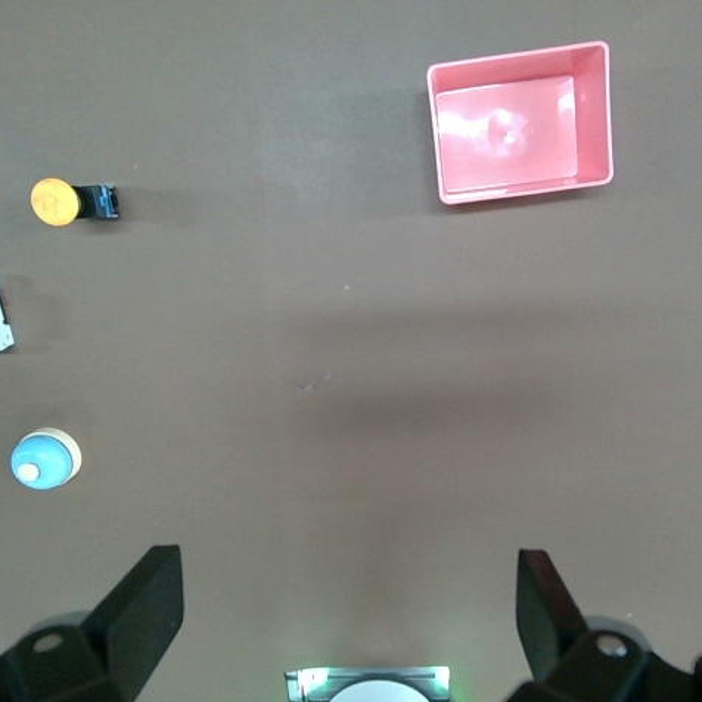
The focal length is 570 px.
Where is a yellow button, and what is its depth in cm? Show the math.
Location: (56, 205)
Endpoints: (31, 202), (78, 202)
Span in the image = 78 - 31 = 47 px
Actual span: about 3.9 cm
Distance = focal length * actual span / span in the image = 570 * 3.9 / 47 = 47.3 cm
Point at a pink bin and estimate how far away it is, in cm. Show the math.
Location: (522, 124)
Endpoints: (435, 134), (609, 112)
Span in the image = sqrt((609 - 435)^2 + (134 - 112)^2) = 175 px
Actual span: about 15.2 cm
Distance = focal length * actual span / span in the image = 570 * 15.2 / 175 = 49.5 cm
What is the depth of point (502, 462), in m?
0.609
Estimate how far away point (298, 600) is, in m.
0.656
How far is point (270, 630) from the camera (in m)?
0.668
